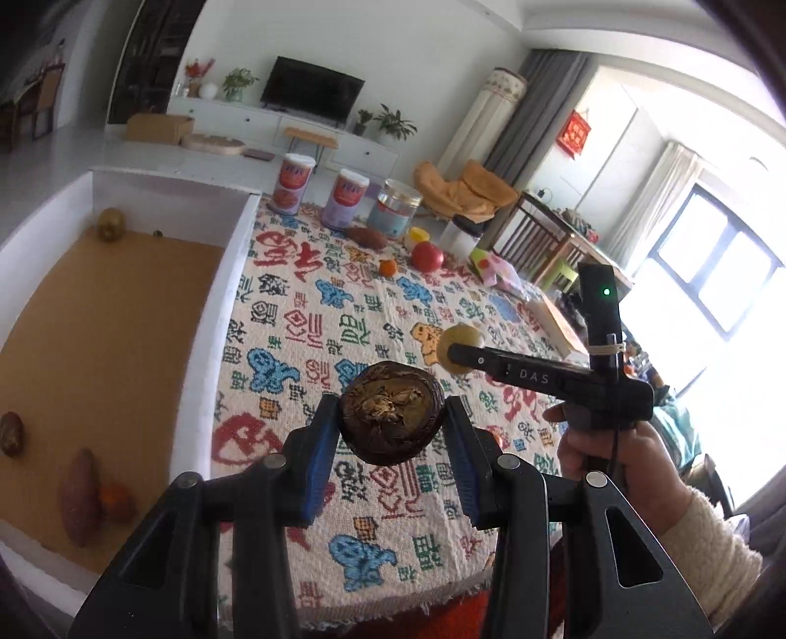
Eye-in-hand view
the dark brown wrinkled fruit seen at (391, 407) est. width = 4 centimeters
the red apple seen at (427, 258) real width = 7 centimeters
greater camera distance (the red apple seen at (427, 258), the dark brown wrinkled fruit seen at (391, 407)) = The red apple
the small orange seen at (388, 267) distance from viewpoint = 54 centimeters
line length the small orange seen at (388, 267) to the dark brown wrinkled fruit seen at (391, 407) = 46 centimeters
